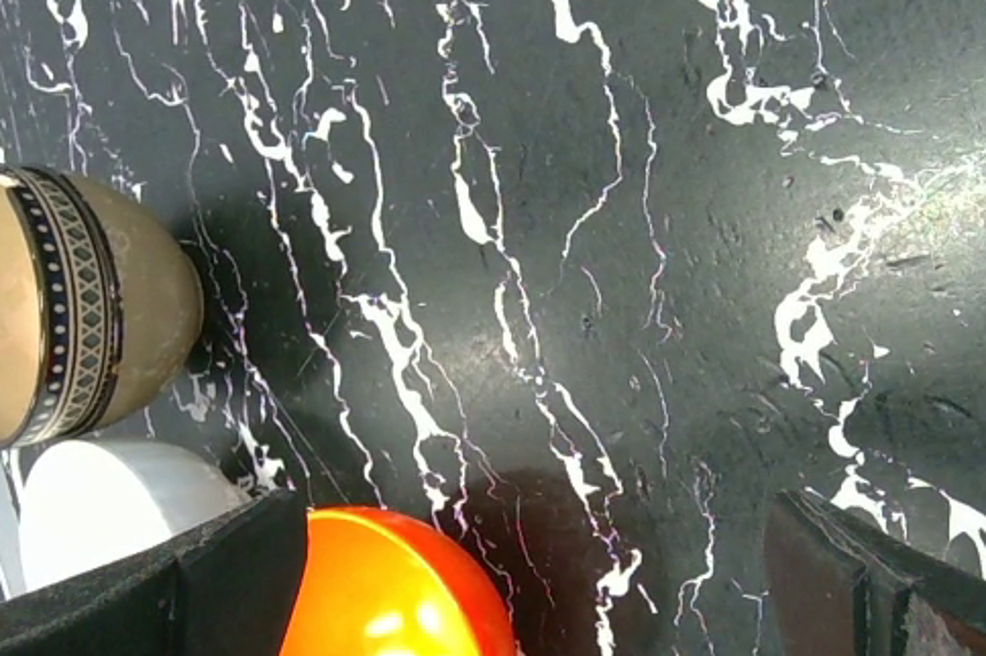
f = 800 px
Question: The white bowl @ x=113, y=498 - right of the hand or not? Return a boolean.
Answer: false

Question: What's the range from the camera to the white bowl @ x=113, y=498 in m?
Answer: It's 0.309 m away.

